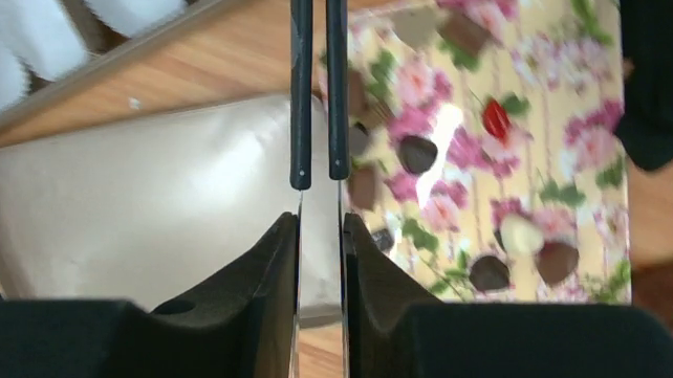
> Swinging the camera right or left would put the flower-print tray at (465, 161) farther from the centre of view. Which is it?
Left.
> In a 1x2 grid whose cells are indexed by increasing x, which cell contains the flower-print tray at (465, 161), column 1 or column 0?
Column 1.
